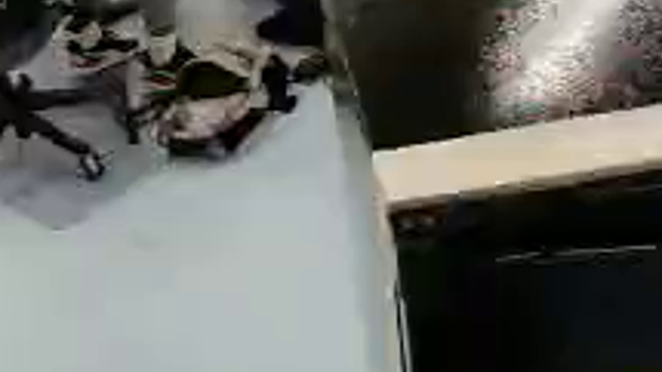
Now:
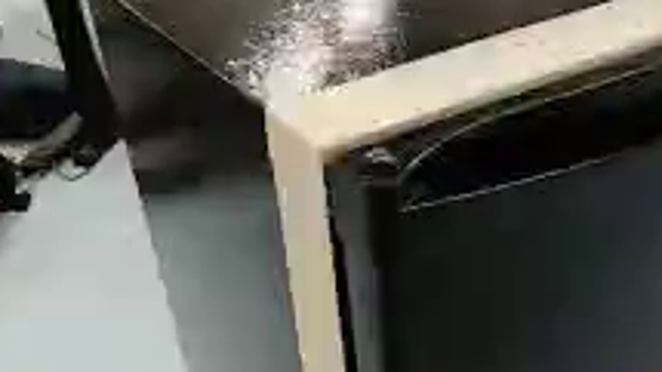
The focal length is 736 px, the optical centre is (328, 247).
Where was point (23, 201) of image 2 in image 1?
[289, 104]
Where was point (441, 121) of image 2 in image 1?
[498, 196]
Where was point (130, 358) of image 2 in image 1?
[345, 266]
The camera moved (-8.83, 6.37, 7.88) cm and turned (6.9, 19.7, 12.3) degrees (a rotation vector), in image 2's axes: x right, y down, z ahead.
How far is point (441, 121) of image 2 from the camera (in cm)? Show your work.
Same point in image 1: (498, 196)
Lens distortion: small
Corrected for the turn = (498, 196) rotated by (-6.9, -19.7, -12.3) degrees = (238, 278)
Parallax in x = 238 − 441 = -203 px
Pixels from centre = 238 − 328 = -90 px
Depth = (focal length × move right − pixels from centre × move ahead) / parallax = (736 × (-8.83) − (-90) × 7.88) / (-203) = (-6498.88 − (-709.2)) / (-203) = -5789.68 / (-203) = 28.5 cm
